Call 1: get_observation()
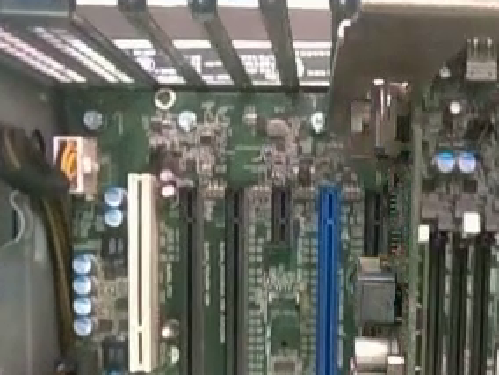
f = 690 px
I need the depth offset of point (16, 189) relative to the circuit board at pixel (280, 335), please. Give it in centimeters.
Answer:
-4.4 cm.
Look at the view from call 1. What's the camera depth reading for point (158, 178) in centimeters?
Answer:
31.9 cm.
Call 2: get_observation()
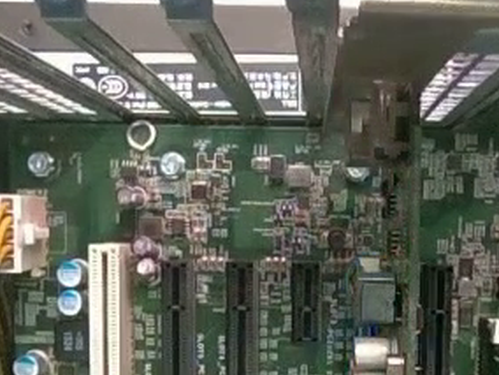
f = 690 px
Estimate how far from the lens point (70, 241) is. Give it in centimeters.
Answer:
22.9 cm.
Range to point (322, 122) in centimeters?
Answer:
21.9 cm.
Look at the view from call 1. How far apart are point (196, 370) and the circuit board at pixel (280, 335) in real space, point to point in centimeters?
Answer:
4.1 cm.
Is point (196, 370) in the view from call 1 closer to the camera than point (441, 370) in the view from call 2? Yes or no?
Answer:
No.
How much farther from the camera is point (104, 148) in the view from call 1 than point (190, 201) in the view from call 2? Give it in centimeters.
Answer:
9.7 cm.
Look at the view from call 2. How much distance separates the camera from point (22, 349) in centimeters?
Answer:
22.8 cm.
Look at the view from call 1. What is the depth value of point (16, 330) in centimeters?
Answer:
28.1 cm.
